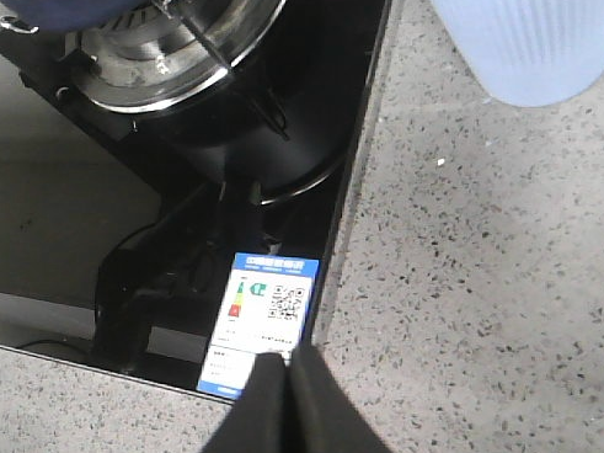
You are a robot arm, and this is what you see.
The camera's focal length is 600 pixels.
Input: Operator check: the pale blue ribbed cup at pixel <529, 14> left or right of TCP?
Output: Right
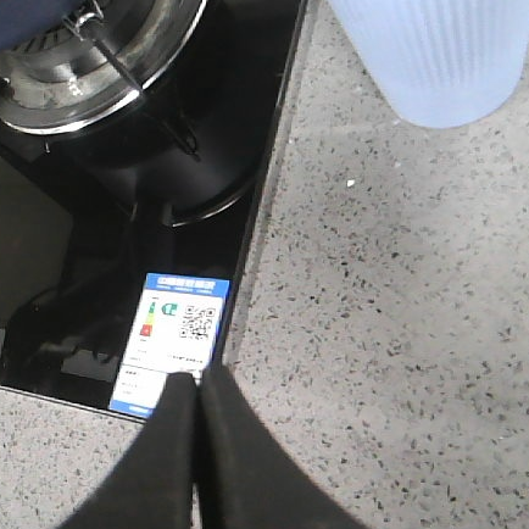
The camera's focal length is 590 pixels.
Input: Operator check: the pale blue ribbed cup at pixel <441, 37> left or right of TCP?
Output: Right
